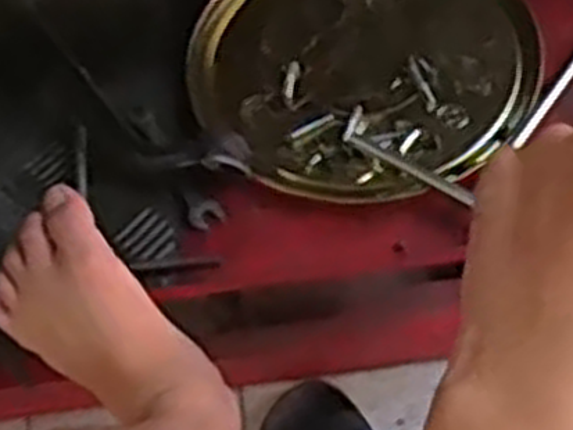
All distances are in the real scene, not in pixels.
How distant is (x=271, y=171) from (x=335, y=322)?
25.1cm

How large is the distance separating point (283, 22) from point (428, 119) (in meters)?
0.149

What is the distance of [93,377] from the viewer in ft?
2.367

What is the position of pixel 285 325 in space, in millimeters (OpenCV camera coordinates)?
(0, 101, 1019)

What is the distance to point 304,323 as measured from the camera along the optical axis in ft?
3.309

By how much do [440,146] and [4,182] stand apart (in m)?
0.311

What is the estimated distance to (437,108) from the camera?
31.22 inches

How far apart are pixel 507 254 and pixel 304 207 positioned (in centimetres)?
43.5

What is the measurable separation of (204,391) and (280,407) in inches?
12.27

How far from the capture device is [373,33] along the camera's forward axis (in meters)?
0.842

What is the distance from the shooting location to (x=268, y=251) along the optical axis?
2.434 feet

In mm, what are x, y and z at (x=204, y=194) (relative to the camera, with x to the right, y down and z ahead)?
(-57, -15, 778)

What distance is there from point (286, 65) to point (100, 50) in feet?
0.491

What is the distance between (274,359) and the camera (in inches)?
40.55

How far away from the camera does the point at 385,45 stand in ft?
2.736

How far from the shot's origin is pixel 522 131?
2.537 feet

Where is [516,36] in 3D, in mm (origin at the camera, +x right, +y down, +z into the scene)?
(177, -137, 825)

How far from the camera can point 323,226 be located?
74.5 centimetres
